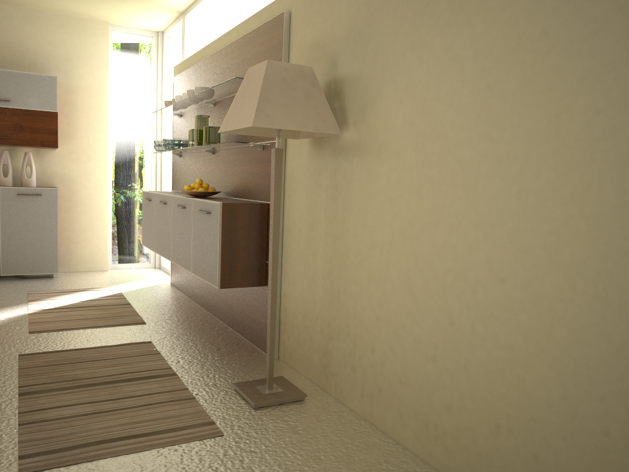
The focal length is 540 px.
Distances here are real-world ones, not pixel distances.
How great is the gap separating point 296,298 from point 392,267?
1.02 m

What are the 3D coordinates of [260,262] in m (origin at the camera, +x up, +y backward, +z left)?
(-0.18, -3.70, 0.37)

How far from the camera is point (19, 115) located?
5.83 meters

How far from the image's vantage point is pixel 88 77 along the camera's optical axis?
642cm

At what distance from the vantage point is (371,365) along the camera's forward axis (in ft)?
8.88

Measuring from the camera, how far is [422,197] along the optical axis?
235 centimetres

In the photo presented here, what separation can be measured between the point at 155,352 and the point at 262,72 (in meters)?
2.05

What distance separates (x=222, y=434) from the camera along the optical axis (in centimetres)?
254

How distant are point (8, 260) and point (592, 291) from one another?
19.6 ft

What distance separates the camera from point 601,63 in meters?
1.63

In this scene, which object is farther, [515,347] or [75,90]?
[75,90]

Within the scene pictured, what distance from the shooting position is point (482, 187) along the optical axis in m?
2.05

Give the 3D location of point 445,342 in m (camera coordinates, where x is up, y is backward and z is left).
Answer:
(-0.44, -2.24, -0.54)

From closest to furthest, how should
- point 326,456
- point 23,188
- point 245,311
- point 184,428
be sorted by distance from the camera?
point 326,456 < point 184,428 < point 245,311 < point 23,188

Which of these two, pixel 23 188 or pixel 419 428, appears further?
pixel 23 188

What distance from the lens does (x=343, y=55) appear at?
2907 millimetres

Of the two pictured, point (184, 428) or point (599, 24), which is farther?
point (184, 428)

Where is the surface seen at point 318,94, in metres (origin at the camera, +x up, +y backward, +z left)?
(0.73, -2.80, -0.02)

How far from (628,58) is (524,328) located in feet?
2.97

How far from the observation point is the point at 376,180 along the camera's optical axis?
8.70 feet

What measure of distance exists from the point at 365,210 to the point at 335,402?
1.07 m

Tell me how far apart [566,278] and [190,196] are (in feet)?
10.9

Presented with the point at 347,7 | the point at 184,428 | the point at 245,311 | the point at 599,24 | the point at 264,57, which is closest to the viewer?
the point at 599,24
